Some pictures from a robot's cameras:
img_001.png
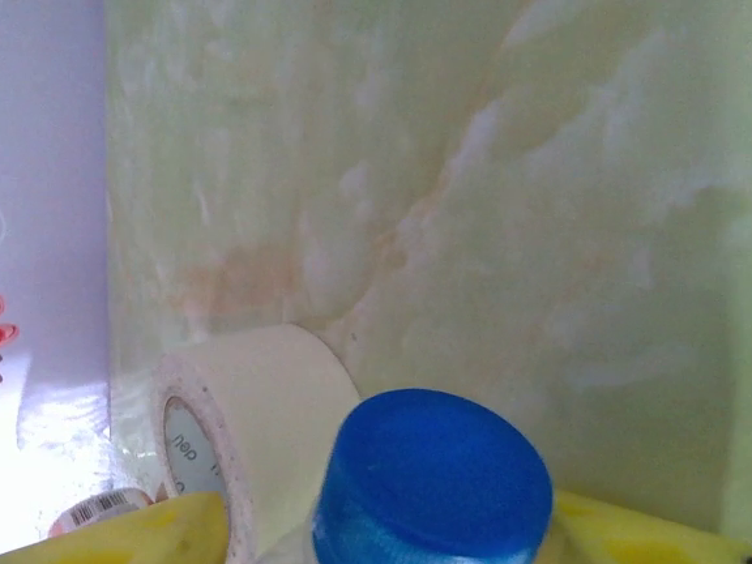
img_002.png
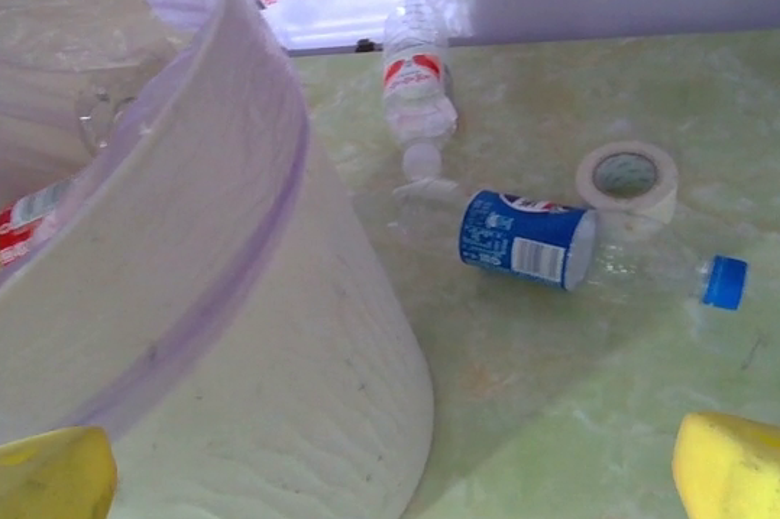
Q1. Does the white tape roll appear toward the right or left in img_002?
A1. right

